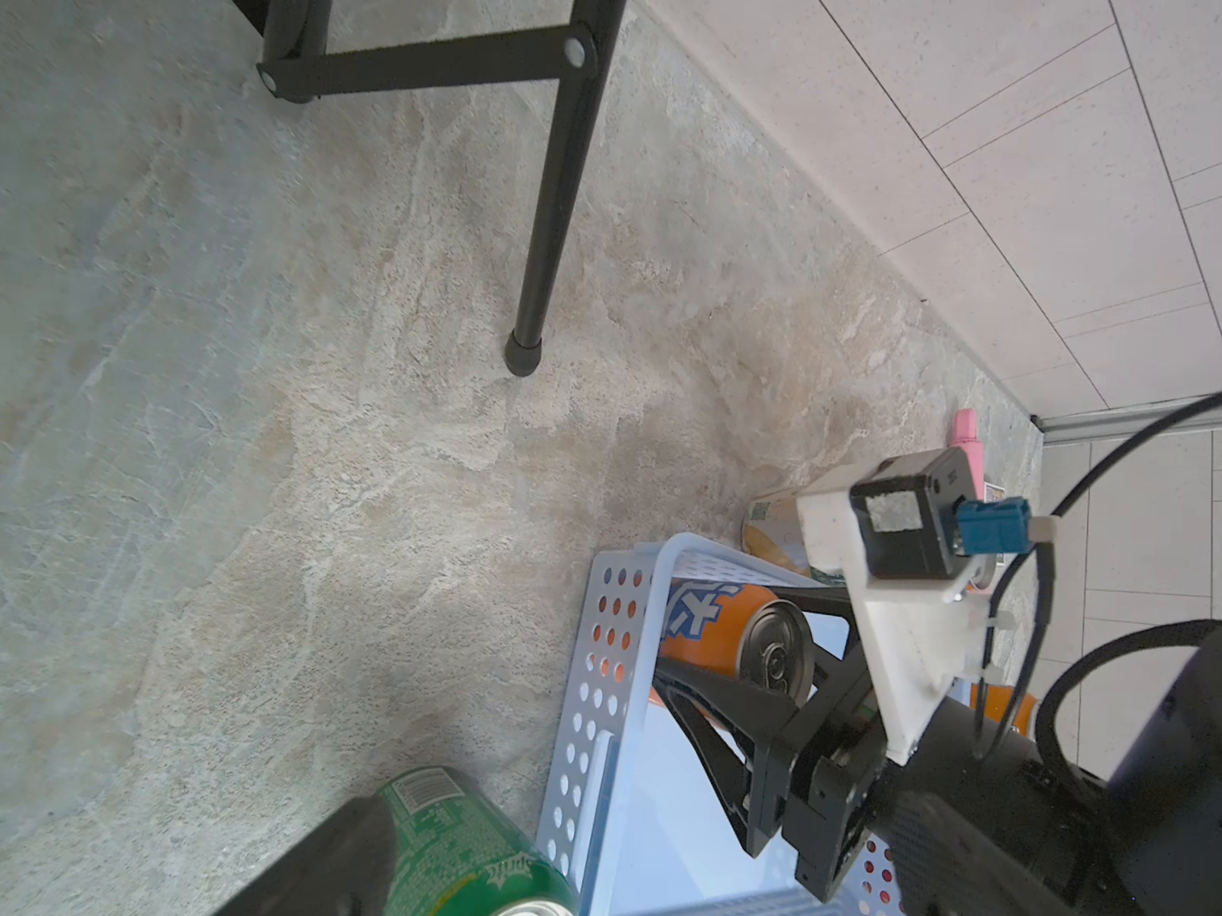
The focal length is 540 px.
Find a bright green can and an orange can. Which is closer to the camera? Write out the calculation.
Bright green can: at (483, 902), depth: about 16.7 cm
Orange can: at (735, 630), depth: about 23.2 cm
Compare the depths: 16.7 < 23.2
Closer to the camera: bright green can
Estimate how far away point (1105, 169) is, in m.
0.419
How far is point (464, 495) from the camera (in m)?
0.272
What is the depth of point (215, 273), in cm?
21.5
